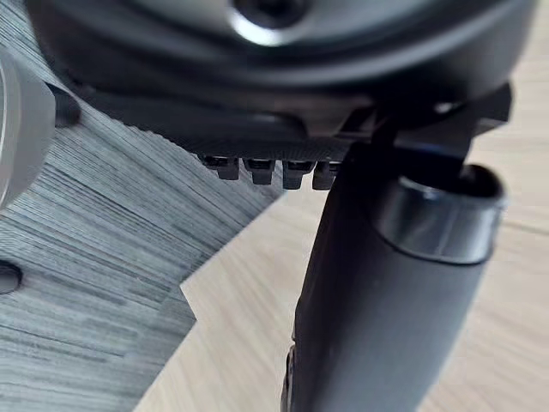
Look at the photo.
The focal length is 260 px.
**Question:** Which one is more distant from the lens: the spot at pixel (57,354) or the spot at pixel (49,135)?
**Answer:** the spot at pixel (57,354)

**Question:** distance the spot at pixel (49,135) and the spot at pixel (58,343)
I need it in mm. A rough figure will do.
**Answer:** 586 mm

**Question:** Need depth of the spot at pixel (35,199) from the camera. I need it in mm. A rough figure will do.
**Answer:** 466 mm

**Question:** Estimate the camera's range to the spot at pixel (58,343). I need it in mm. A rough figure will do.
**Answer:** 549 mm

